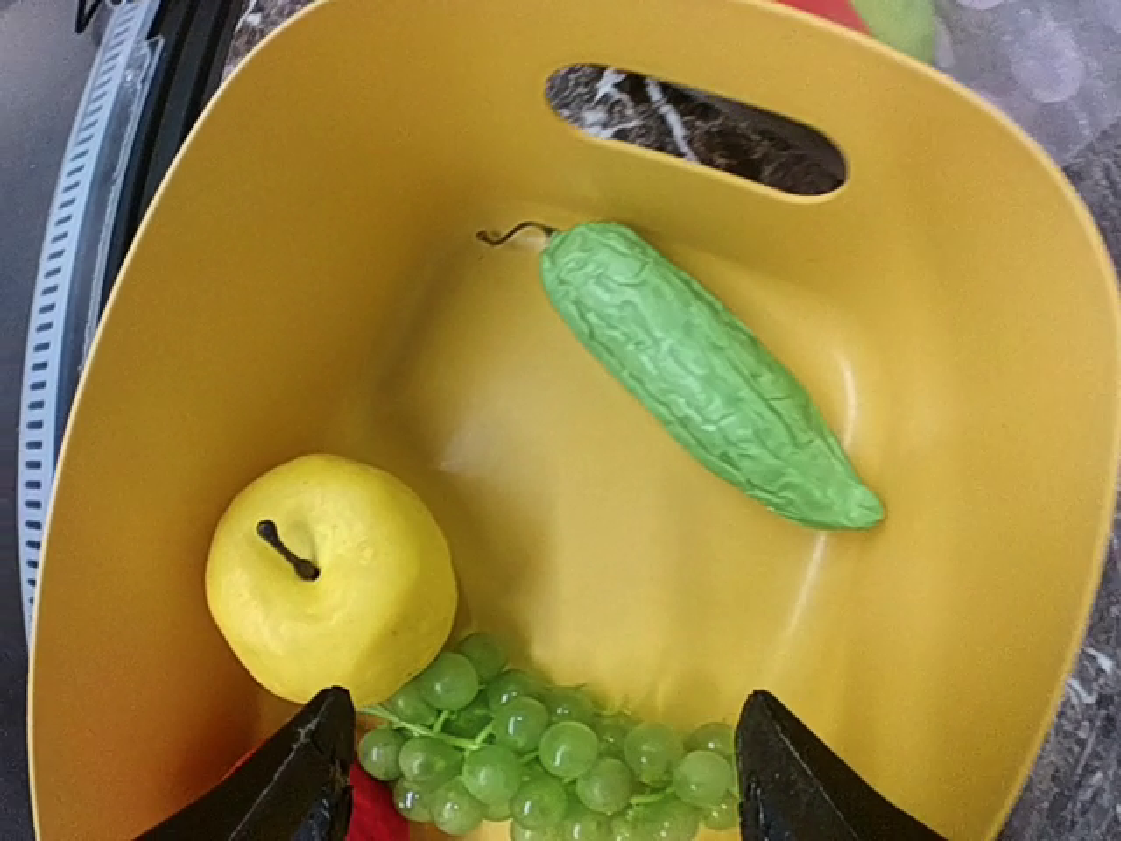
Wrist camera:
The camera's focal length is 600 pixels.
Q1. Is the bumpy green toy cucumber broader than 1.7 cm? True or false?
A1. true

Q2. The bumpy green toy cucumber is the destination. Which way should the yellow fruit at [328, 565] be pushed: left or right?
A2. right

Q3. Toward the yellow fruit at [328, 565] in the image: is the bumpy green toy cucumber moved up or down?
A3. down

